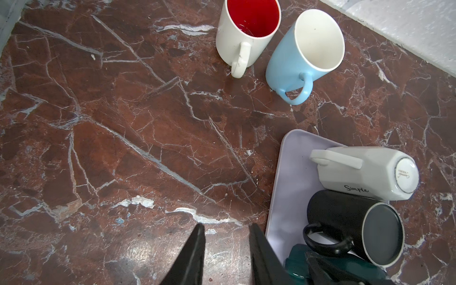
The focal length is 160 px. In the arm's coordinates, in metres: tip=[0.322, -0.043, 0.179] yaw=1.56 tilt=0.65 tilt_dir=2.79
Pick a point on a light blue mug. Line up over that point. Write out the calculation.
Light blue mug: pixel (309, 51)
Where the gripper would land: (198, 191)
Gap right in the image ≈ 0.173 m
Gap up in the image ≈ 0.214 m
Image right, in the arm's axes = (cos(yaw), sin(yaw)) = (cos(1.56), sin(1.56)) = (0.011, 1.000)
Image up, in the arm's axes = (-sin(yaw), cos(yaw)) = (-1.000, 0.011)
Move = gap right · image right + gap up · image up = 0.173 · (0.011, 1.000) + 0.214 · (-1.000, 0.011) = (-0.212, 0.175) m
Target = tip + move = (0.322, -0.043) + (-0.212, 0.175) = (0.110, 0.132) m
Distance to move = √((-0.212)² + 0.175²) = 0.275 m
Already lined up (within 0.02 m)? 0.275 ≥ 0.02, so no
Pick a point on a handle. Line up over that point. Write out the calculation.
Handle: pixel (322, 156)
Where the gripper would land: (198, 191)
Gap right in the image ≈ 0.200 m
Gap up in the image ≈ 0.051 m
Image right, in the arm's axes = (cos(yaw), sin(yaw)) = (cos(1.56), sin(1.56)) = (0.011, 1.000)
Image up, in the arm's axes = (-sin(yaw), cos(yaw)) = (-1.000, 0.011)
Move = gap right · image right + gap up · image up = 0.200 · (0.011, 1.000) + 0.051 · (-1.000, 0.011) = (-0.049, 0.201) m
Target = tip + move = (0.322, -0.043) + (-0.049, 0.201) = (0.273, 0.158) m
Distance to move = √((-0.049)² + 0.201²) = 0.207 m
Already lined up (within 0.02 m)? 0.207 ≥ 0.02, so no
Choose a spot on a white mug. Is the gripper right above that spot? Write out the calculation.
White mug: pixel (376, 172)
Where the gripper would land: (198, 191)
Gap right in the image ≈ 0.229 m
Gap up in the image ≈ 0.028 m
Image right, in the arm's axes = (cos(yaw), sin(yaw)) = (cos(1.56), sin(1.56)) = (0.011, 1.000)
Image up, in the arm's axes = (-sin(yaw), cos(yaw)) = (-1.000, 0.011)
Move = gap right · image right + gap up · image up = 0.229 · (0.011, 1.000) + 0.028 · (-1.000, 0.011) = (-0.025, 0.229) m
Target = tip + move = (0.322, -0.043) + (-0.025, 0.229) = (0.297, 0.186) m
Distance to move = √((-0.025)² + 0.229²) = 0.230 m
Lined up (within 0.02 m)? 0.230 ≥ 0.02, so no
